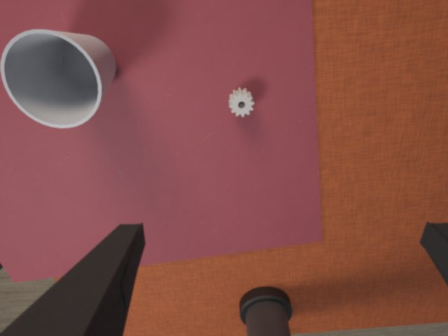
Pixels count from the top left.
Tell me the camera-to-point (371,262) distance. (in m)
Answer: 0.526
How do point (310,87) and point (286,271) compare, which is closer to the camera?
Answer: point (310,87)
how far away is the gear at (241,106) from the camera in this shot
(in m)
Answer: 0.387
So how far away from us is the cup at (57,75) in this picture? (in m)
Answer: 0.362
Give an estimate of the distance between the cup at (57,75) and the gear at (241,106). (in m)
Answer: 0.210
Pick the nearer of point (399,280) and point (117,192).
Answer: point (117,192)
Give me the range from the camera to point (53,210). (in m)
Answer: 0.473
